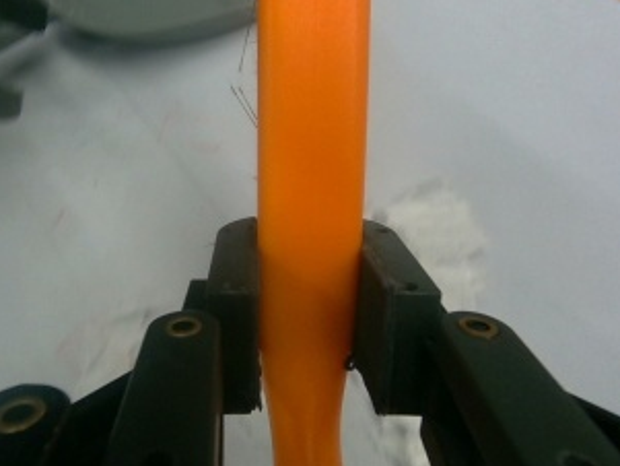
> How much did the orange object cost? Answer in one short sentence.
I can't tell its price from the photo.
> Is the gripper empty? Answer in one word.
No
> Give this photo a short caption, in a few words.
Dark gripper holding an orange object
> Guess how far the point @ column 136, row 5 is from the lens. Use centimetres. Just the number.
33.1
